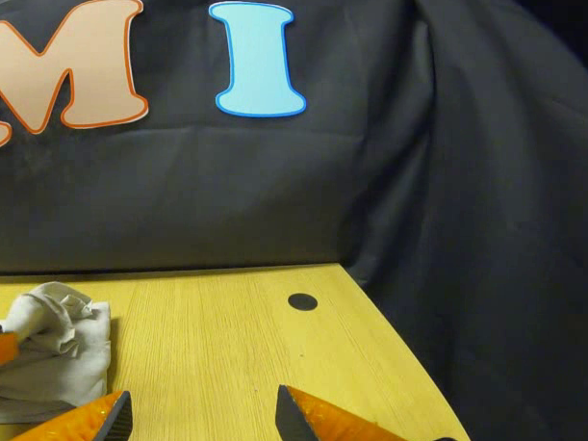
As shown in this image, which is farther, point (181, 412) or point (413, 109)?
point (413, 109)

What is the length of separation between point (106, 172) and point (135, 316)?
0.285 m

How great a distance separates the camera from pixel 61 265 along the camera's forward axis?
0.470 metres

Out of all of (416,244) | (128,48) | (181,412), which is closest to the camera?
(181,412)

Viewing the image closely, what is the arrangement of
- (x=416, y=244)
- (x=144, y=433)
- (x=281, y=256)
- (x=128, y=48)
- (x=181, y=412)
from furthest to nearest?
(x=416, y=244)
(x=281, y=256)
(x=128, y=48)
(x=181, y=412)
(x=144, y=433)

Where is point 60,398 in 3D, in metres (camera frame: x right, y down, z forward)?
(-0.246, 0.221, 0.212)

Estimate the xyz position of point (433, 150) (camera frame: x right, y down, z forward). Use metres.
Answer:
(0.361, -0.205, 0.705)

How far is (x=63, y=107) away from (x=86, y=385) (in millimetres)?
483

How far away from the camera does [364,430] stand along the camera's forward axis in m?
0.096

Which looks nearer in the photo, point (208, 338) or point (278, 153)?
point (208, 338)

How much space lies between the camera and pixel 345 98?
57.0 centimetres

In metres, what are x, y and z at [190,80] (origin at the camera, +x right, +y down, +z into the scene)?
(-0.153, -0.279, 0.460)

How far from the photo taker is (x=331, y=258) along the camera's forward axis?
69.3 centimetres

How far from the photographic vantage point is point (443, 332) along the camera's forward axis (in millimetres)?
705

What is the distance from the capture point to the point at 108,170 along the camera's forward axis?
0.449 metres

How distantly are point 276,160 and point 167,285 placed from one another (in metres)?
0.339

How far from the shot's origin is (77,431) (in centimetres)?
7.0

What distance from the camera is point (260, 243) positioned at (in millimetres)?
605

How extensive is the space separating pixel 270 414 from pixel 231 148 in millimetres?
463

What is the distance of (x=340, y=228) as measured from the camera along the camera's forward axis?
26.15 inches

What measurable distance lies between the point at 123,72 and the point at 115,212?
0.938 ft

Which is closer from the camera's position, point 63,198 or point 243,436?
point 243,436

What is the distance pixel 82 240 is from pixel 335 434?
55.7 cm
